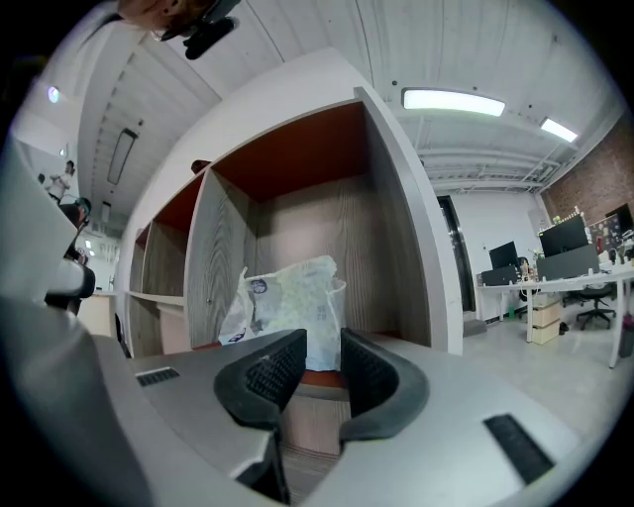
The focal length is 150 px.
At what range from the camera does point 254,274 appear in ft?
0.930

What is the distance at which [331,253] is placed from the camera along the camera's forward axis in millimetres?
243

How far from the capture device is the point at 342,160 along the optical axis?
222 millimetres

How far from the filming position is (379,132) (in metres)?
0.108

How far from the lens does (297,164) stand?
0.225 metres

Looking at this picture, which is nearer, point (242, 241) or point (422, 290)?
point (422, 290)

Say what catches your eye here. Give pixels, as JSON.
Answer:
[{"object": "pack", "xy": [286, 311]}]

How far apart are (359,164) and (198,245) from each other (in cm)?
28.0

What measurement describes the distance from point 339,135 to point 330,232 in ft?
0.489

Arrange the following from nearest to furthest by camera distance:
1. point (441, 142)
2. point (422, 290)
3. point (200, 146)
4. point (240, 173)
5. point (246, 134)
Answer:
point (422, 290), point (240, 173), point (246, 134), point (200, 146), point (441, 142)

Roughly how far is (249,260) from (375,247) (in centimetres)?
23.1

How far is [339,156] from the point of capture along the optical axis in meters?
0.214

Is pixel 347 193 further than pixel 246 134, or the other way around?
pixel 246 134

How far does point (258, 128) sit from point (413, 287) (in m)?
0.684

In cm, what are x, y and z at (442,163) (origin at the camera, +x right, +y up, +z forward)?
(212.9, 157.6, 194.3)

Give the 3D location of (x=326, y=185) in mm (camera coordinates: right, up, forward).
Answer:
(12, 132, 273)

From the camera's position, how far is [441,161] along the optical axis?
6.218 feet

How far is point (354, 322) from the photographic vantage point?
210 mm
